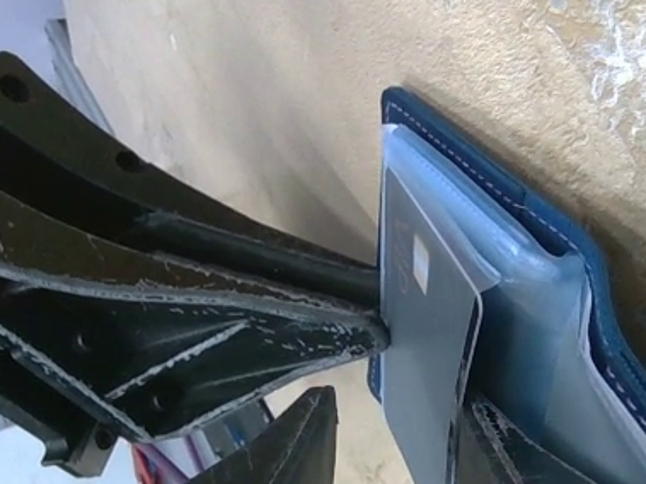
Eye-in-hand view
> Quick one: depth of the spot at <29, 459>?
The camera is 2605 millimeters from the spot at <29, 459>.
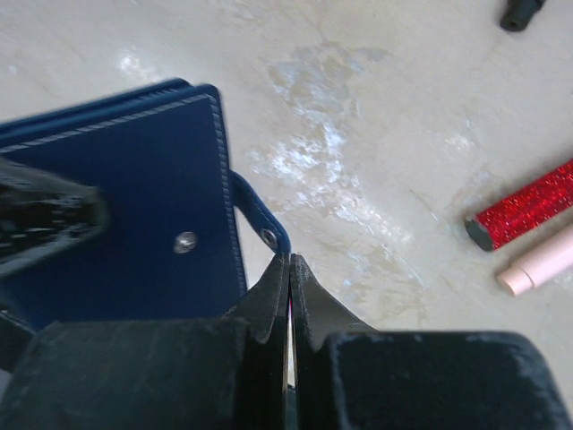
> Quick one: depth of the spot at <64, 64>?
The camera is 316 millimeters from the spot at <64, 64>.
